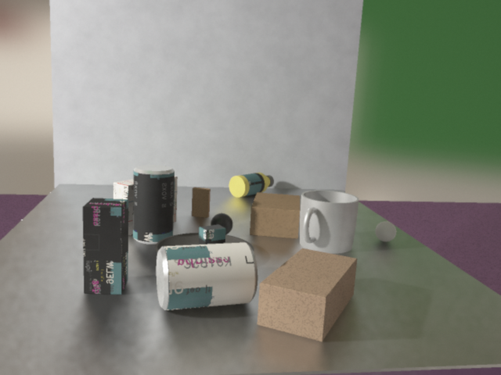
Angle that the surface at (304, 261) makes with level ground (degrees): 0
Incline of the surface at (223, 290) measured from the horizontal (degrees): 82
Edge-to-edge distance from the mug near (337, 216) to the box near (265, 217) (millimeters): 4
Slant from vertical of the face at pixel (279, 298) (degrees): 0
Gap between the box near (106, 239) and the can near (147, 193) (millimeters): 151
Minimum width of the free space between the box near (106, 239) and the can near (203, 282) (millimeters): 43
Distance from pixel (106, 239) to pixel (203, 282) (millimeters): 136
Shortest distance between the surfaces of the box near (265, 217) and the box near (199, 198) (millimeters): 91
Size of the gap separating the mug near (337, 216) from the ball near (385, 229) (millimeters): 54
